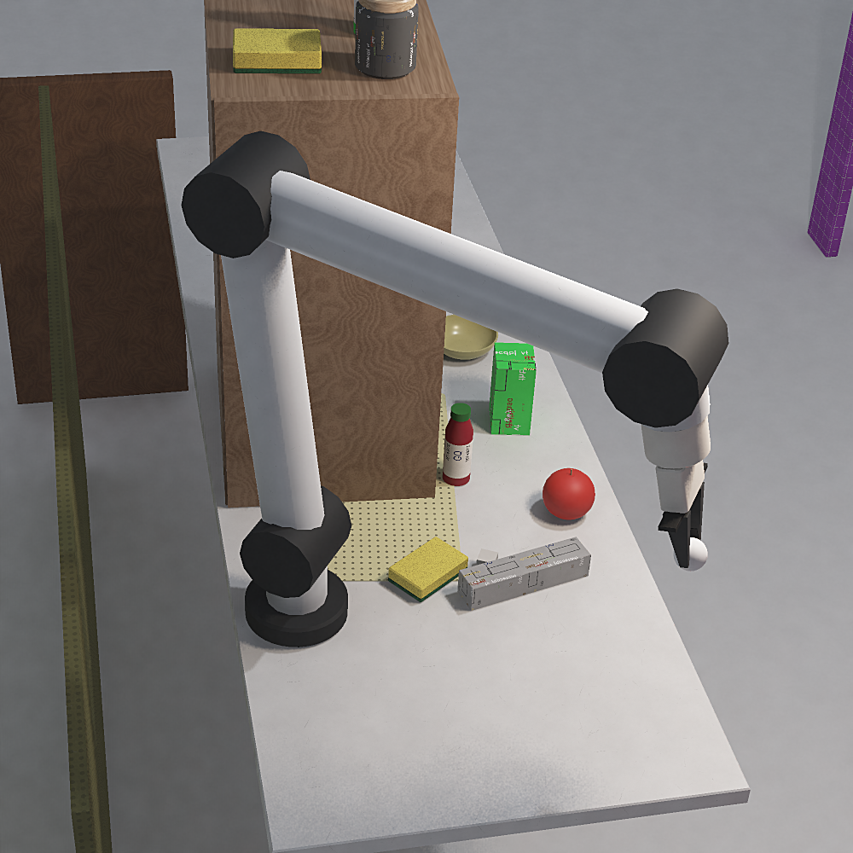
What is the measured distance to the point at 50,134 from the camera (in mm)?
3164

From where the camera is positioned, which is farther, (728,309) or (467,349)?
(728,309)

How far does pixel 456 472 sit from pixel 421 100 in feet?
2.082

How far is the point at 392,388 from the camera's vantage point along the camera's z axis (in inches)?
94.76

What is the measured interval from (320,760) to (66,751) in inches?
49.05

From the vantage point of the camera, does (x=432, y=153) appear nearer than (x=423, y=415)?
Yes

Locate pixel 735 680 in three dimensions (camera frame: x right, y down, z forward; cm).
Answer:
(63.2, 51.9, 344.3)

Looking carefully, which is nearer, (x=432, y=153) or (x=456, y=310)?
(x=456, y=310)

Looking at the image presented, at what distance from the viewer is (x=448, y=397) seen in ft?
9.021

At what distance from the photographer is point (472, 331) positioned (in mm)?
2889

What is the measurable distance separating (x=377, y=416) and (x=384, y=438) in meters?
0.042

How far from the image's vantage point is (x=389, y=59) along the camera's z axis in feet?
7.083

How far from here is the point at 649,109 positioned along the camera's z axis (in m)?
5.553

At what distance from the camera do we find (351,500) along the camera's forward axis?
2520mm

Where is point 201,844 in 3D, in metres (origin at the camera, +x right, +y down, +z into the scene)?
(-0.407, 0.756, 3.048)

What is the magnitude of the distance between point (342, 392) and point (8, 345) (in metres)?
2.124

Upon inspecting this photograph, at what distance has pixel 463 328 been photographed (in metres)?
2.891
